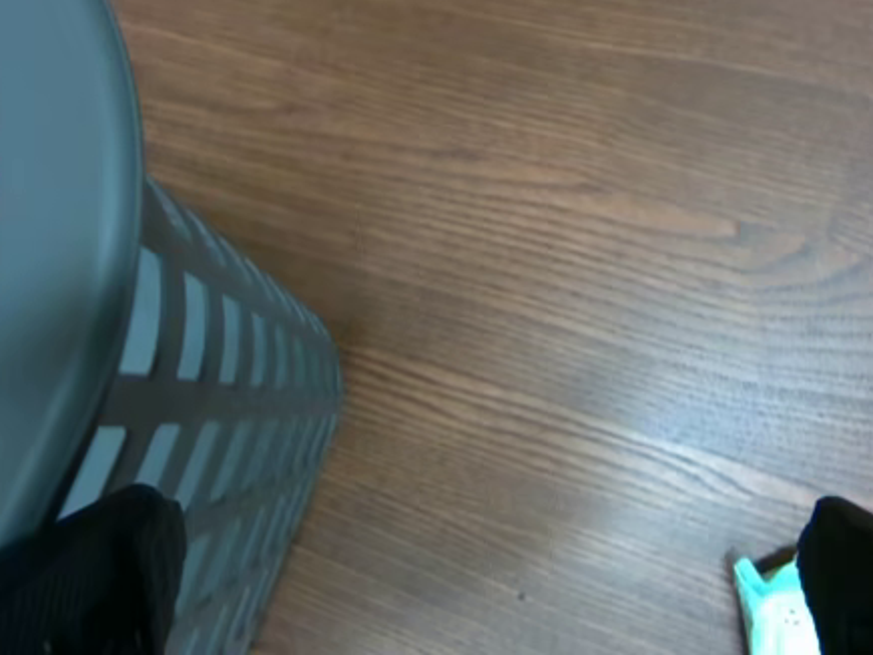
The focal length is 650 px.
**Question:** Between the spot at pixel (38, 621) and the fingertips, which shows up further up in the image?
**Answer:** the fingertips

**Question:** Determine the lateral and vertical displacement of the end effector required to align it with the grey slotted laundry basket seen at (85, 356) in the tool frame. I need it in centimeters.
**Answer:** 5.0 cm left; 2.9 cm up

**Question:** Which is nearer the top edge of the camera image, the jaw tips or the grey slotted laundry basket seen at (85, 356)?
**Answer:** the grey slotted laundry basket seen at (85, 356)

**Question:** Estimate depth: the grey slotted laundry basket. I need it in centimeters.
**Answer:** approximately 8.1 cm

